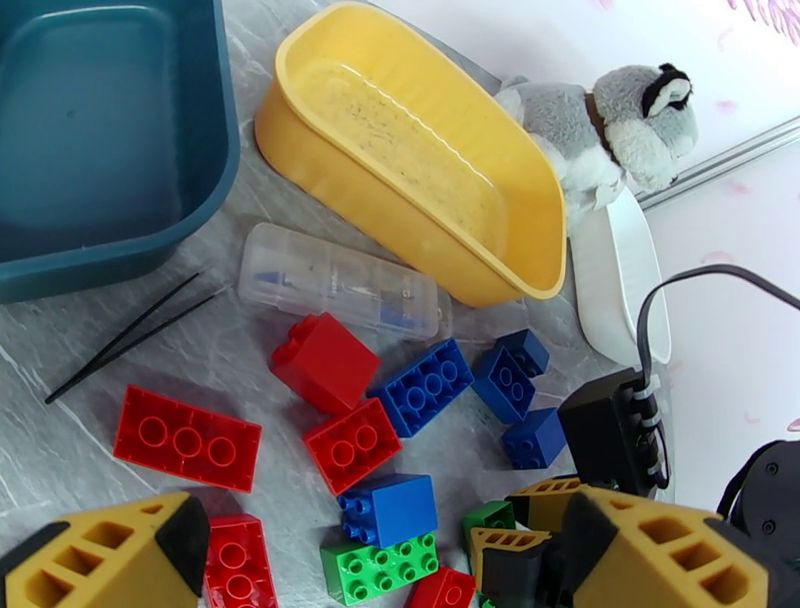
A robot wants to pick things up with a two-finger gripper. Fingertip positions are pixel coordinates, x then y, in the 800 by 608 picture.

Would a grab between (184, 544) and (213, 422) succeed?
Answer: No

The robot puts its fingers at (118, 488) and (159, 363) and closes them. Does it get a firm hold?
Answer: Yes

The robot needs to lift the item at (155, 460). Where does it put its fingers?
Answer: [[172, 496], [195, 384]]

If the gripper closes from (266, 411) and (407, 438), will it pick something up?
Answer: No

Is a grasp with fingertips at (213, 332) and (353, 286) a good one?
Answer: No

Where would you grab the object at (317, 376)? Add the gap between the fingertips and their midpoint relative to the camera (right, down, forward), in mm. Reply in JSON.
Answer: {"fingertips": [[263, 426], [386, 347]], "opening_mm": 87, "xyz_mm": [-31, 37, 219]}

